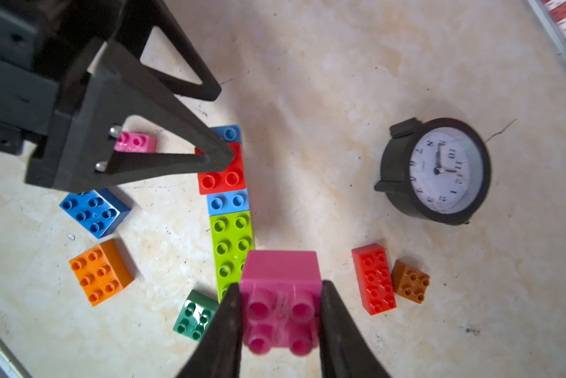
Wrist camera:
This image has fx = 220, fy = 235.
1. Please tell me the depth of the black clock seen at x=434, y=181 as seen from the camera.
~25.5 cm
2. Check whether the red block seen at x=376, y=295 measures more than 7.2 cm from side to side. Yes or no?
no
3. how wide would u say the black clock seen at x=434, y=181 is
~11.7 cm
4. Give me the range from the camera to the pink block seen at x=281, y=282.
~8.7 cm
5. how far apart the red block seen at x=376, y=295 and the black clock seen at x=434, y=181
~13.6 cm
